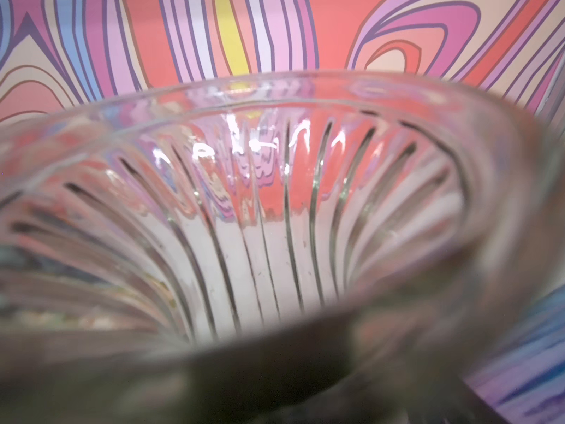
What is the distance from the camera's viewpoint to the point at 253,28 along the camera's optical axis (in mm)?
293

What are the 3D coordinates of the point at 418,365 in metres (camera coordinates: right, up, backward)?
(0.047, -0.050, -0.080)

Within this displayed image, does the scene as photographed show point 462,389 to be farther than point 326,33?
No

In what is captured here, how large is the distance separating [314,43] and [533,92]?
13.12 inches

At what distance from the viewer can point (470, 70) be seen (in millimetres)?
322

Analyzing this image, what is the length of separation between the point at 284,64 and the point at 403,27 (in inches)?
6.18

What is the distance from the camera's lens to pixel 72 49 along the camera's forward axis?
298 millimetres

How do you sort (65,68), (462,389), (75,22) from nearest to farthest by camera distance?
(462,389) → (75,22) → (65,68)

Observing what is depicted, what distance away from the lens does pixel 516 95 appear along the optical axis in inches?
13.37

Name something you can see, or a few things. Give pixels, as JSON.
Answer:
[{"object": "clear vase", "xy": [258, 220]}]

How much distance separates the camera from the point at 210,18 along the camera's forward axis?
0.287 m

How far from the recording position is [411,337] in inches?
4.69

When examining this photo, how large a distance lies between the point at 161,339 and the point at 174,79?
0.956 feet

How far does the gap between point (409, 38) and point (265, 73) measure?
0.632 ft

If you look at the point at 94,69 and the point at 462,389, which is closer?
the point at 462,389

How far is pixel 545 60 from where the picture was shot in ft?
1.040

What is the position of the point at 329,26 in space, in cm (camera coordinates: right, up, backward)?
(6.0, 21.7, -29.4)

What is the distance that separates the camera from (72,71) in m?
0.309
